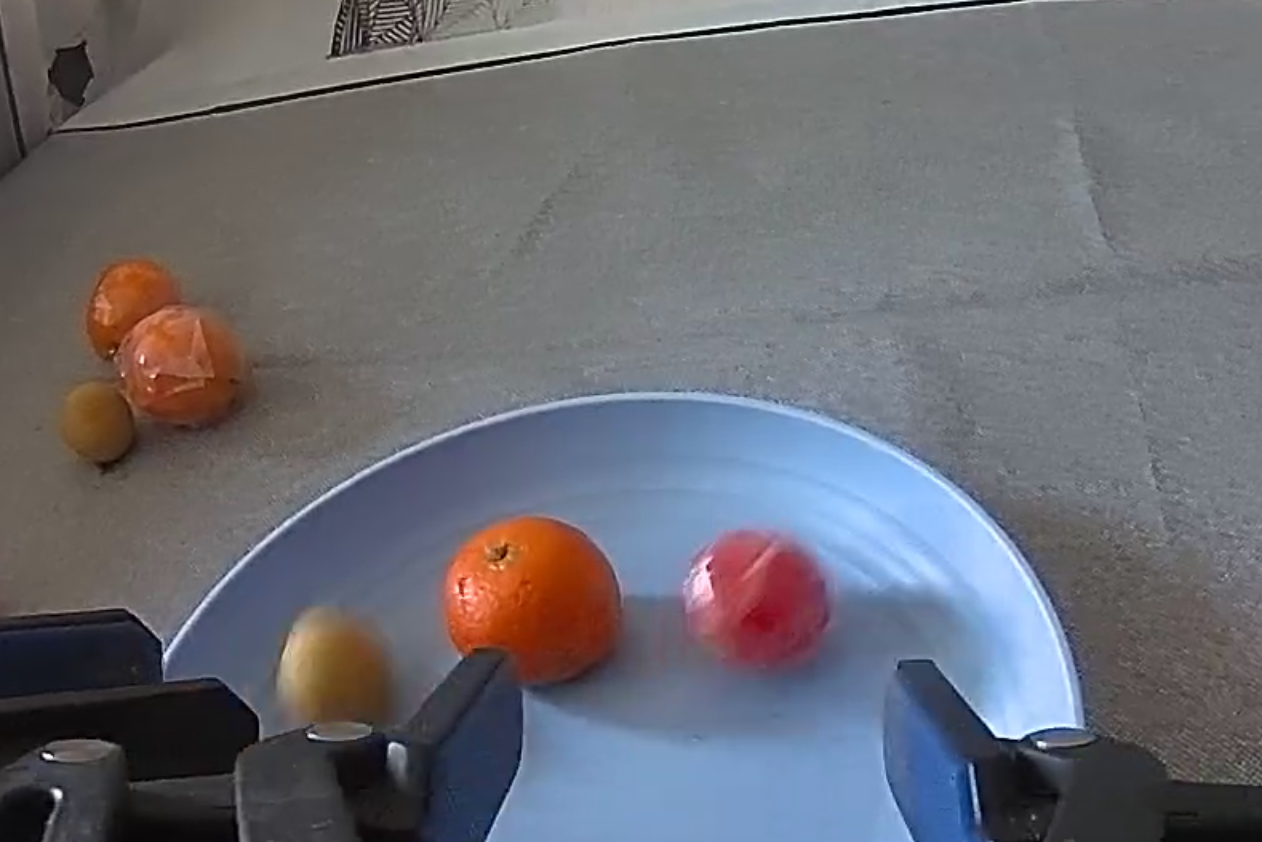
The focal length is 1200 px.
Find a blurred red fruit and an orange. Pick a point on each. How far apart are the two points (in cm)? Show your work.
Blurred red fruit: pixel (757, 596), depth ≈ 23.8 cm
Orange: pixel (533, 596), depth ≈ 24.4 cm
Gap across the image ≈ 4.6 cm
Depth gap = 24.4 - 23.8 = 0.6 cm
Distance = √(gap across the image² + depth gap²) = √(4.6² + 0.6²) = 4.6 cm
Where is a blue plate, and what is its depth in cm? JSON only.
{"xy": [997, 609], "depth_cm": 23.0}
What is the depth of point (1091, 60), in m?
0.433
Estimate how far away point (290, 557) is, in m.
0.272
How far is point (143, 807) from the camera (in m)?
0.086
